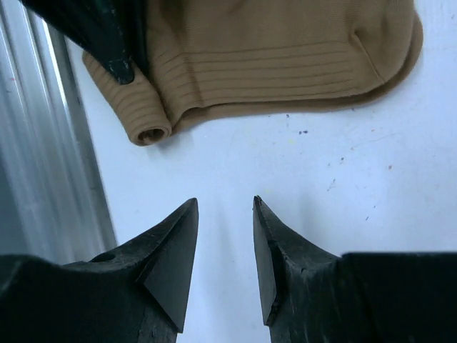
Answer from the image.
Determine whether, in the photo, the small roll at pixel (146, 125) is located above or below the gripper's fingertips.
above

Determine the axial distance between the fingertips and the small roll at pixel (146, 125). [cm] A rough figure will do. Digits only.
6

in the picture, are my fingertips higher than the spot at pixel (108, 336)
yes

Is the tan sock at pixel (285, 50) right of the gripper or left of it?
right

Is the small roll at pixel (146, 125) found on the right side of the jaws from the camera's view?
no

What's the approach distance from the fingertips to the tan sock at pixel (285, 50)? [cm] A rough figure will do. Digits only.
10

